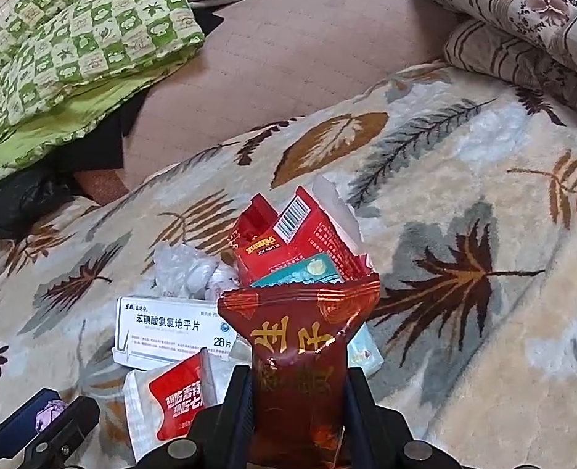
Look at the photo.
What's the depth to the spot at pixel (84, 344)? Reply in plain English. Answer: About 29.2 cm from the camera.
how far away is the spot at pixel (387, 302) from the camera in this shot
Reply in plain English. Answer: 23.5 cm.
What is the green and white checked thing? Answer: A piece of quilted fabric.
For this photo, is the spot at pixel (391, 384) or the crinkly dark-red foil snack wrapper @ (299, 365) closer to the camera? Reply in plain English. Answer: Should be the crinkly dark-red foil snack wrapper @ (299, 365).
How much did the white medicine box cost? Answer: Can't tell from the photo.
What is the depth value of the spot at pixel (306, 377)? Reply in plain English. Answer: 10.5 cm from the camera.
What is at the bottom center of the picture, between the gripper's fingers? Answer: It is a shiny dark-red packet with gold characters on it.
